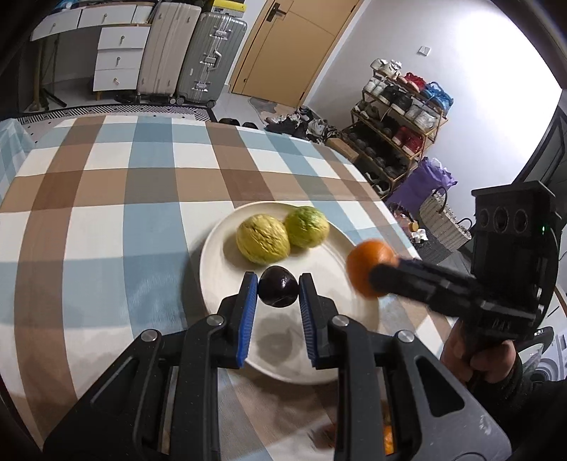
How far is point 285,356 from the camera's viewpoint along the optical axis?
0.163m

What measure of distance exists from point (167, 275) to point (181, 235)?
1.83 inches

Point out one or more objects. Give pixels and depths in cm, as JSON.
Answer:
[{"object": "dark purple fruit", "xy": [277, 292], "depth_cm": 11.7}, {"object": "checked tablecloth", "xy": [106, 199], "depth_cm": 18.4}, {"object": "cream plate", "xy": [347, 300], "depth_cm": 23.4}]

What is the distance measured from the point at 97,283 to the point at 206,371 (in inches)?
6.03

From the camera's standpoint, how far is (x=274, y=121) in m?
1.618

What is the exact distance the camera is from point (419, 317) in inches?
10.72

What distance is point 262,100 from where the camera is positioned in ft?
6.828

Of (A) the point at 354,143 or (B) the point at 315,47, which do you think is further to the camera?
(B) the point at 315,47

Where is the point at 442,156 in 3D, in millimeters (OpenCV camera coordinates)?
(1240, -496, 1247)

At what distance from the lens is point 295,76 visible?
2005 millimetres

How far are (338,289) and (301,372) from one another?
11.3 cm

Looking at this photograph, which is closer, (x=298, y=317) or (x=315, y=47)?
(x=298, y=317)

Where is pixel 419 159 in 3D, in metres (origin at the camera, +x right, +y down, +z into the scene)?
(1.028, -0.458, 1.300)

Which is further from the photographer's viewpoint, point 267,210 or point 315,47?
point 315,47

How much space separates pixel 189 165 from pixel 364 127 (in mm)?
1765

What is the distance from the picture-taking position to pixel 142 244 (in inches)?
6.96

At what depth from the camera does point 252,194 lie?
0.958 feet

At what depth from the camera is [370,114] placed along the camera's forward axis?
57.24 inches
